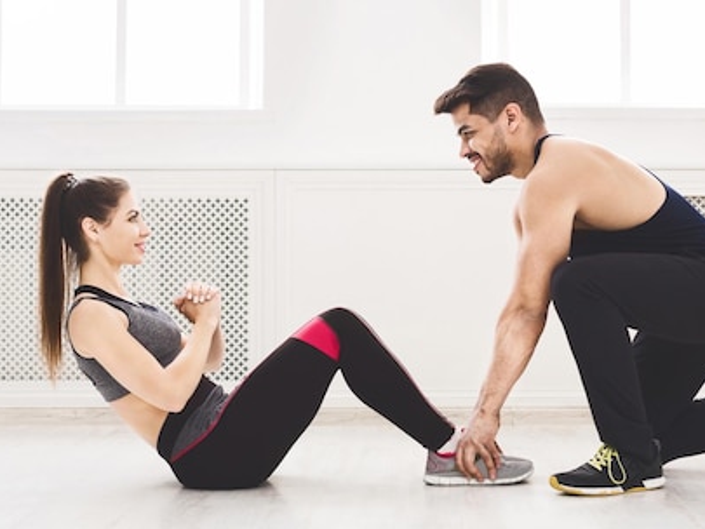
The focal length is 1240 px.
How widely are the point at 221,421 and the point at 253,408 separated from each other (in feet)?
0.22

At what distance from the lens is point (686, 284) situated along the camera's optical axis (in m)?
2.51

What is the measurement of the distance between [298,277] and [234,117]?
0.66 metres

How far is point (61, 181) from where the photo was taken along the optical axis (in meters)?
2.45

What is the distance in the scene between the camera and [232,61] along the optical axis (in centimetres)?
456

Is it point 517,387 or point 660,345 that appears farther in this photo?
point 517,387

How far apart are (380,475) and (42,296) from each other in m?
0.87

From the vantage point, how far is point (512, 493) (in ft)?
8.05

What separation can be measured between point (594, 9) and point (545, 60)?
10.1 inches

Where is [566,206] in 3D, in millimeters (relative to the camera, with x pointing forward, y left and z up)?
(2478, -432, 118)

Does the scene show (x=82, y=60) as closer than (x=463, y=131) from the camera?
No

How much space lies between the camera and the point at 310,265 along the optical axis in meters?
4.02

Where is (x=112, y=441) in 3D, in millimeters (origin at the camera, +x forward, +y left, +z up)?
(3534, 679, -500)

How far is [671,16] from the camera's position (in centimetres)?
449

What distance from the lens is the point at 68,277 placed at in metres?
2.45

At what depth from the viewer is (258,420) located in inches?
96.0

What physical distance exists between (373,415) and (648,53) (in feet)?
5.56

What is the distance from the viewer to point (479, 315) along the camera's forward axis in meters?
3.98

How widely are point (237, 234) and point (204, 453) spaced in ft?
5.48

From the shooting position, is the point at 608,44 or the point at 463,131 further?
the point at 608,44

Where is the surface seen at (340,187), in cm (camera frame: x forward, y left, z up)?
(402, 4, 25)
